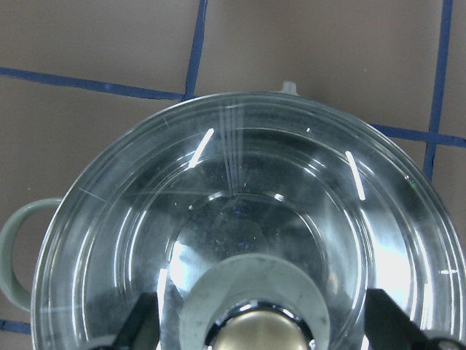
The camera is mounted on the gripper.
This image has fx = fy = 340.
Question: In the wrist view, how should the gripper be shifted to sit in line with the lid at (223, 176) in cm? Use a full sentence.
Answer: The alignment correction needed for the lid at (223, 176) in the gripper's own frame is 1.9 centimetres left and 5.0 centimetres up.

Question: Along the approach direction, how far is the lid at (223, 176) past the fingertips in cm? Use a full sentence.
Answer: Projected onto the approach axis, the distance from the fingertips to the lid at (223, 176) comes to 6.4 centimetres.

